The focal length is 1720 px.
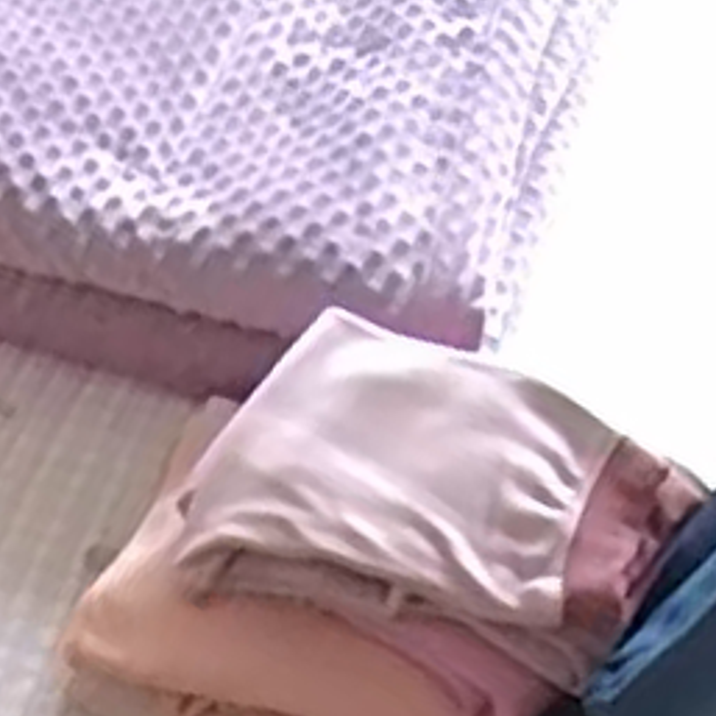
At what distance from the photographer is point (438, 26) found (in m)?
1.345

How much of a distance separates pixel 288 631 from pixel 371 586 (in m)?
0.079

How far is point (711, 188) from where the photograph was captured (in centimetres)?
145.0

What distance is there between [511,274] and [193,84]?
275mm

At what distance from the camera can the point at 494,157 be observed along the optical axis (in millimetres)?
1238

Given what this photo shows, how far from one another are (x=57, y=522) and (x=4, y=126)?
28.7 cm

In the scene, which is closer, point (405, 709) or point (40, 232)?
point (405, 709)

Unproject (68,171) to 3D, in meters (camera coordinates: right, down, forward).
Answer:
(-0.202, -0.130, 1.189)

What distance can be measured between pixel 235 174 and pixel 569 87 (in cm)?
34.8

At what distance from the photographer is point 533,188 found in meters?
1.368

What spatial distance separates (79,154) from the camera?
120.0 cm

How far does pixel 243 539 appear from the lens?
0.946m

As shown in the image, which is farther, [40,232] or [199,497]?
[40,232]

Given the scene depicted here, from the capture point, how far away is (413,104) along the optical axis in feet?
4.158

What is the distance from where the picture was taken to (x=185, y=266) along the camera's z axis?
1.142m

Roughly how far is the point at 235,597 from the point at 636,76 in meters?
0.710

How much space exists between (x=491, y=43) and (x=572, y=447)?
474mm

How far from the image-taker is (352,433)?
0.971 metres

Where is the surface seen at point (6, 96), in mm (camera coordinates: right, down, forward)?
(-252, -189, 1227)

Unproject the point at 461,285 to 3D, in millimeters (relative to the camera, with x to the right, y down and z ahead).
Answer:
(67, -47, 1140)
